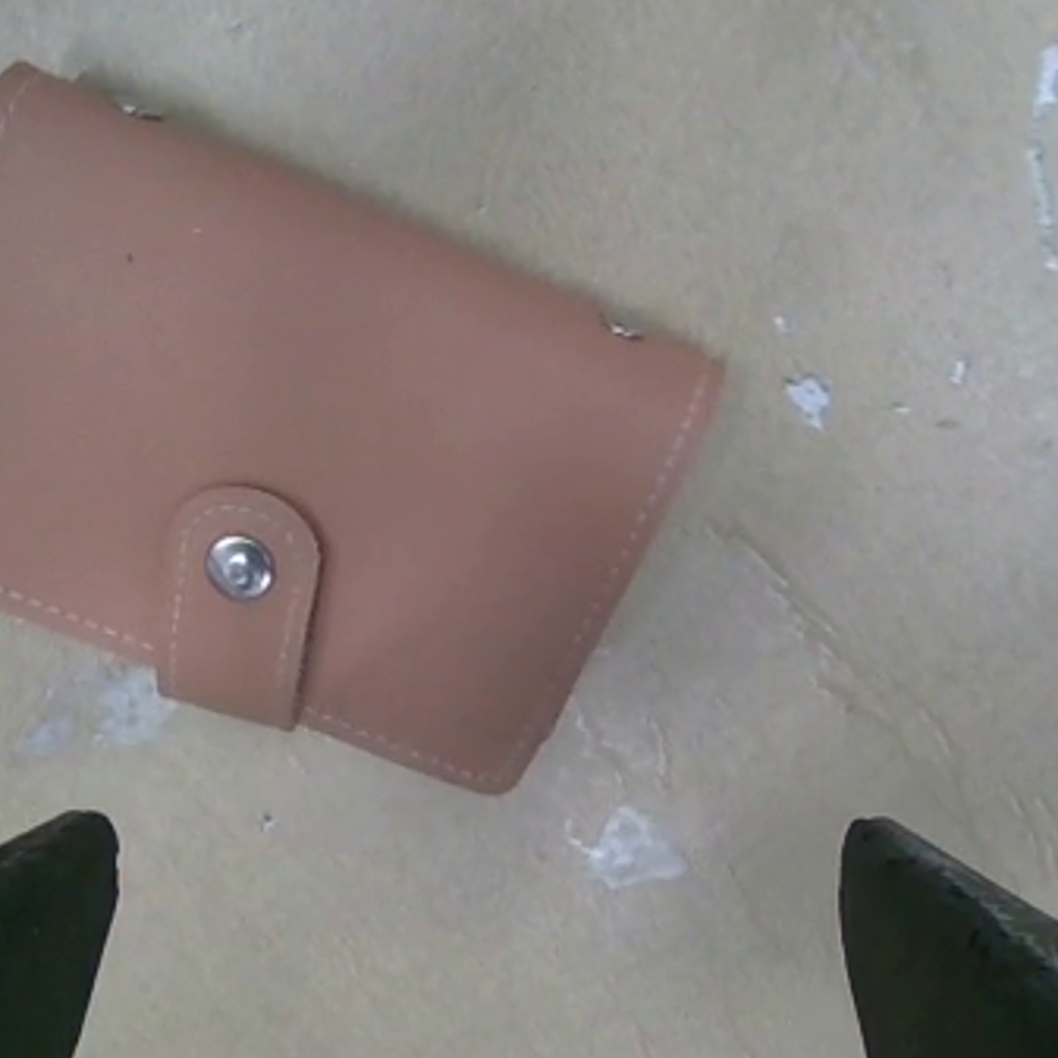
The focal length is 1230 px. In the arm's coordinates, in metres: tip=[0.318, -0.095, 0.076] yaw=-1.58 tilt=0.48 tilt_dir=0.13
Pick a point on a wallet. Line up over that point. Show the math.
Wallet: at (233, 428)
Spot straight below the gripper: (510, 705)
Gap right in the picture: about -0.038 m
Gap up in the picture: about 0.044 m
Picture right, in the arm's axes = (cos(yaw), sin(yaw)) = (cos(-1.58), sin(-1.58)) = (-0.009, -1.000)
Picture up, in the arm's axes = (-sin(yaw), cos(yaw)) = (1.000, -0.009)
Move = gap right * picture right + gap up * picture up = -0.038 * (-0.009, -1.000) + 0.044 * (1.000, -0.009) = (0.044, 0.038) m
Target = tip + move = (0.318, -0.095) + (0.044, 0.038) = (0.362, -0.057) m
Length of the move = sqrt(0.044^2 + 0.038^2) = 0.058 m
Lined up before moving (within 0.02 m)? 0.058 >= 0.02, so no
